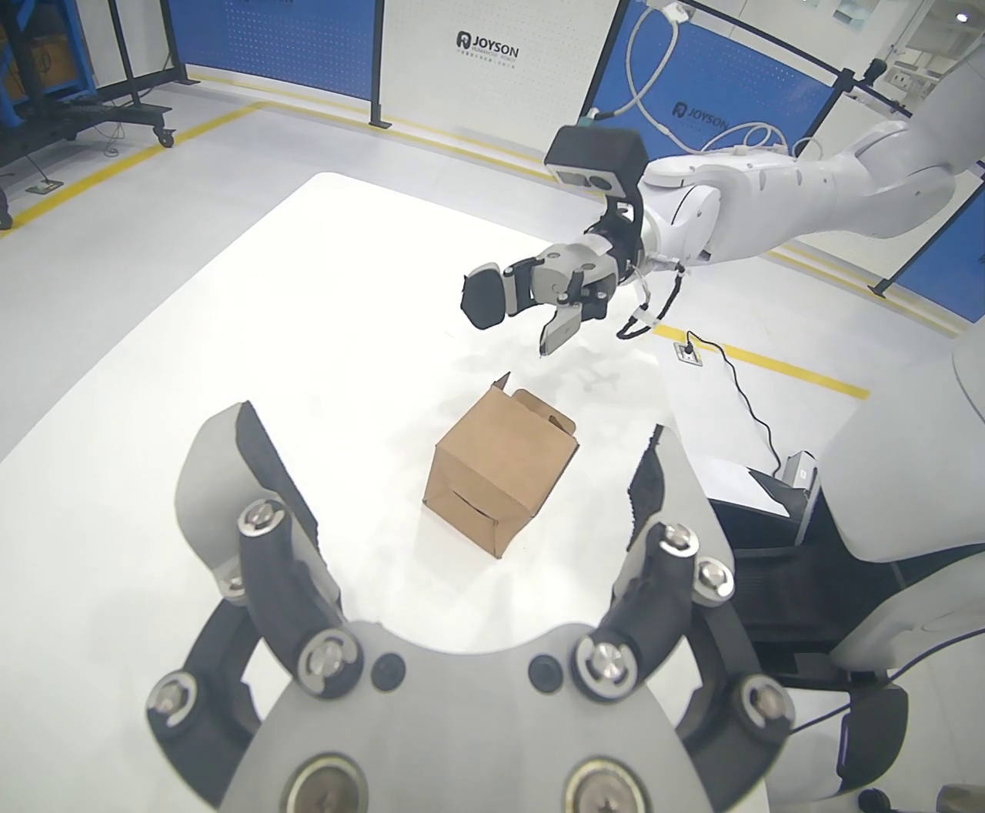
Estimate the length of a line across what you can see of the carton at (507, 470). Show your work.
Physical span ~ 7.7 cm
Endpoints: (450, 429), (545, 498)
Span in pixels = sqrt((545 - 450)**2 + (498 - 429)**2) = 117 px
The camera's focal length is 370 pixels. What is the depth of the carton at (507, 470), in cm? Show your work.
Distance from the camera = focal length * physical span / span in pixels = 370 * 7.7 / 117 = 24.4 cm
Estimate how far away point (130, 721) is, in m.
0.18
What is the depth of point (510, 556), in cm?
29.8
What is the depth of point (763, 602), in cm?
61.8
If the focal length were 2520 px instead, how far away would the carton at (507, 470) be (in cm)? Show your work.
Distance from the camera = focal length * physical span / span in pixels = 2520 * 7.7 / 117 = 165.8 cm
